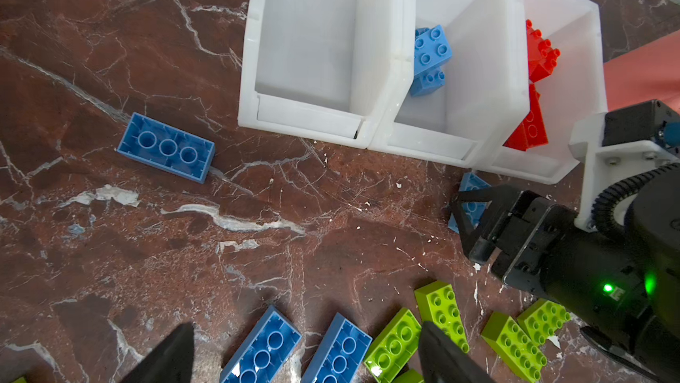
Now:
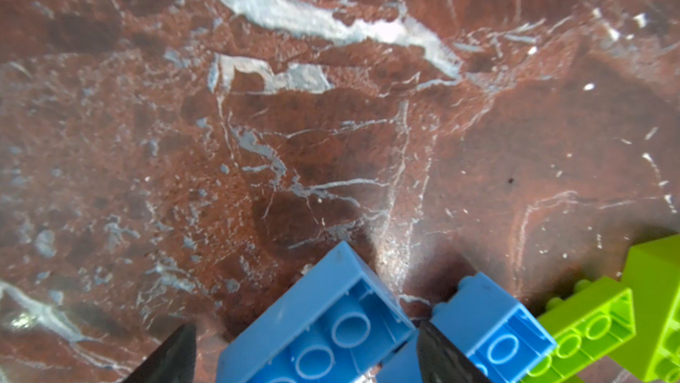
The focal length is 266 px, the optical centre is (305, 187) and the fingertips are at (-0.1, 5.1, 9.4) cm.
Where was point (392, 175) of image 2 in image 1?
[288, 274]
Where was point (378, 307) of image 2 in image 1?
[287, 329]
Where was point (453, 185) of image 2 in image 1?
[316, 274]
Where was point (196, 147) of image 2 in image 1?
[210, 275]
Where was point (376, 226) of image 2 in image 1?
[286, 297]
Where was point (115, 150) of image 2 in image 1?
[181, 280]
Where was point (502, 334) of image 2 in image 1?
[345, 337]
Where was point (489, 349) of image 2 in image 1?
[342, 346]
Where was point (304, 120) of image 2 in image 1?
[250, 258]
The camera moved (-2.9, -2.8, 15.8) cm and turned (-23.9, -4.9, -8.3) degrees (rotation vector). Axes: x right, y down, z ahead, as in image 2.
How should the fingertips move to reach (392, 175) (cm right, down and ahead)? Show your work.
In image 1: (288, 274)
Lens distortion: small
Corrected for the turn = (288, 274) rotated by (23.9, 4.9, 8.3) degrees = (307, 159)
Disparity in x = 307 - 392 = -85 px
Pixels from centre = 307 - 305 = 2 px
Depth = (focal length * move right - pixels from centre * move ahead) / disparity = (266 * (-2.9) - 2 * 15.8) / (-85) = (-771.4 - 31.6) / (-85) = -803 / (-85) = 9.4 cm
Right of the camera = (x - centre x) * depth / focal length = (392 - 305) * 9.4 / 266 = 3.1 cm
Down from the camera = (y - centre y) * depth / focal length = (175 - 187) * 9.4 / 266 = -0.4 cm
From the fingertips = (right, down, depth) - fingertips = (3.1, -0.4, 9.4) - (-0.1, 5.1, 9.4) = (3.2, -5.5, 0.0) cm
Between the fingers? no
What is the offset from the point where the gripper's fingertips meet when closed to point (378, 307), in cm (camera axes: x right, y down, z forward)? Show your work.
In image 1: (287, 329)
Lens distortion: small, but non-square pixels can throw off triangulation
Estimated depth ≈ 9.4 cm
Right of the camera ≈ 2.6 cm
Down from the camera ≈ 4.0 cm
From the fingertips = (right, down, depth) - fingertips = (2.6, 4.0, 9.4) - (-0.1, 5.1, 9.4) = (2.7, -1.1, 0.0) cm
Between the fingers? maybe
